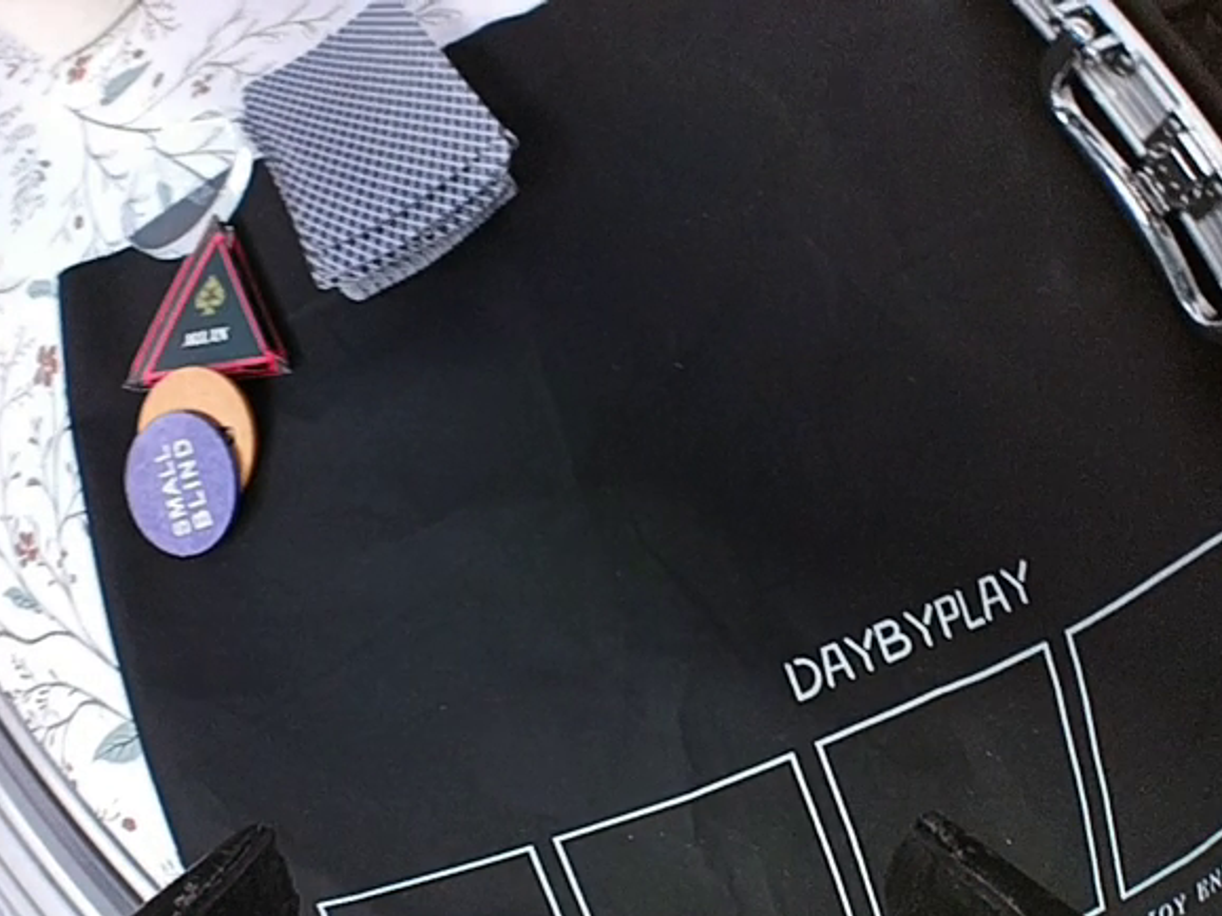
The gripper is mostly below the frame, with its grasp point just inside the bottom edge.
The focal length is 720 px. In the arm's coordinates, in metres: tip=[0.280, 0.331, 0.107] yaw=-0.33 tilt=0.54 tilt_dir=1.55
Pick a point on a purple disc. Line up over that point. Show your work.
Purple disc: at (182, 480)
Where the gripper would land: (656, 722)
Offset right in the image: about -0.146 m
Offset up in the image: about 0.072 m
Image right, in the arm's axes = (cos(yaw), sin(yaw)) = (cos(-0.33), sin(-0.33)) = (0.946, -0.324)
Image up, in the arm's axes = (-sin(yaw), cos(yaw)) = (0.324, 0.946)
Move = offset right * image right + offset up * image up = -0.146 * (0.946, -0.324) + 0.072 * (0.324, 0.946) = (-0.115, 0.115) m
New position = tip + move = (0.280, 0.331) + (-0.115, 0.115) = (0.165, 0.446) m
Length of the move = sqrt((-0.115)^2 + 0.115^2) = 0.163 m
Already lined up (within 0.02 m)? 0.163 >= 0.02, so no
